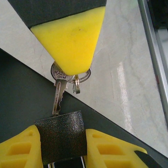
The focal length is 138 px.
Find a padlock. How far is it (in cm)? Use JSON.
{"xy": [62, 140], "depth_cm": 8.5}
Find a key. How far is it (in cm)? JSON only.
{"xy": [58, 96], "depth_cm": 9.4}
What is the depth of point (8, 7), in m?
0.353
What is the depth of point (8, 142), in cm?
7.2
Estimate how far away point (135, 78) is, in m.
0.290
